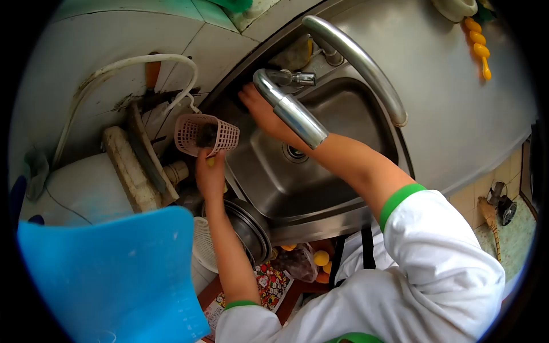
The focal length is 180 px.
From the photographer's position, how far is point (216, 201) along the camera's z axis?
34.3 centimetres

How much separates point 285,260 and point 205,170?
1.948ft

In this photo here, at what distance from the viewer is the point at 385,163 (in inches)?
8.19

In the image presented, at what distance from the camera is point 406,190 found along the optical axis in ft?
0.52

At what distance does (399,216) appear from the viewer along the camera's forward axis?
5.79 inches

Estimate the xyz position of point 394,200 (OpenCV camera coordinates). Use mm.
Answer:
(136, 41, 163)

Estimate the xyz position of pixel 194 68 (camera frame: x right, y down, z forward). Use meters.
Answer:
(-0.130, -0.156, 0.233)

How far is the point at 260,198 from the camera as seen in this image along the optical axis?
0.64m

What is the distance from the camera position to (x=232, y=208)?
19.39 inches

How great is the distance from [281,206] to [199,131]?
0.37 m

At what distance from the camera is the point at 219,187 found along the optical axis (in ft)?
1.17

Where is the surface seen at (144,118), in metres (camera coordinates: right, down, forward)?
(-0.317, -0.114, 0.330)

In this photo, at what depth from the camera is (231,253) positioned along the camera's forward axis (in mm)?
320

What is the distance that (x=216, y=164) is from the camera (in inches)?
14.91
